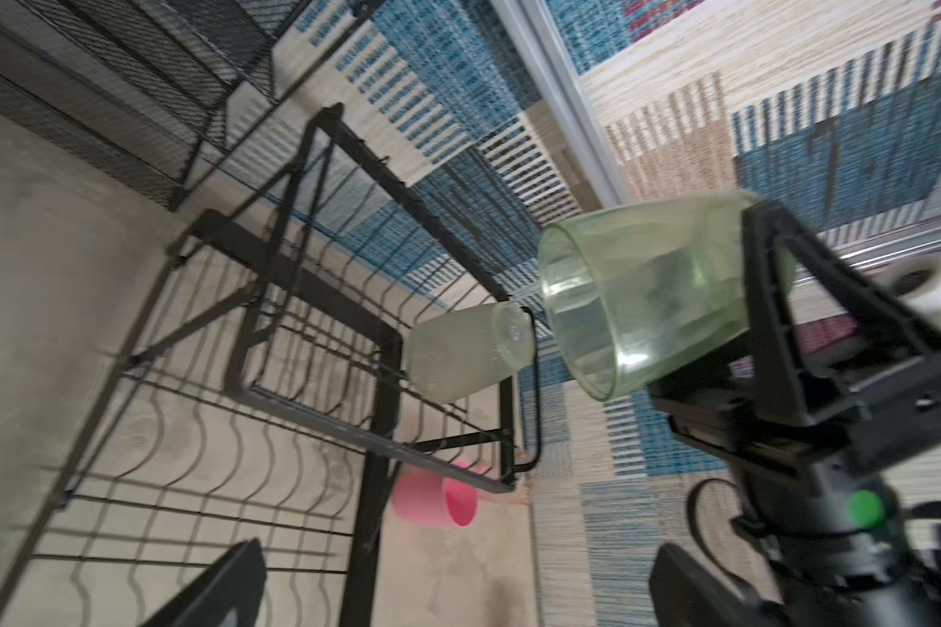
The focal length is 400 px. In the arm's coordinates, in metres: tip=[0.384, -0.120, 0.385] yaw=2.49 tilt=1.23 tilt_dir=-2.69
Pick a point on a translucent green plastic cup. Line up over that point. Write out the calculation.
Translucent green plastic cup: at (641, 266)
Spot straight below the gripper: (46, 586)
Offset right in the image ≈ 0.065 m
Offset up in the image ≈ 0.104 m
Image right, in the arm's axes = (cos(yaw), sin(yaw)) = (cos(2.49), sin(2.49)) = (-0.795, 0.606)
Image up, in the arm's axes = (-sin(yaw), cos(yaw)) = (-0.606, -0.795)
Move = offset right * image right + offset up * image up = 0.065 * (-0.795, 0.606) + 0.104 * (-0.606, -0.795) = (-0.115, -0.043) m
New position = tip + move = (0.384, -0.120) + (-0.115, -0.043) = (0.269, -0.163) m
Length of the move = sqrt((-0.115)^2 + (-0.043)^2) = 0.123 m
Lined up before moving (within 0.02 m)? 0.123 >= 0.02, so no
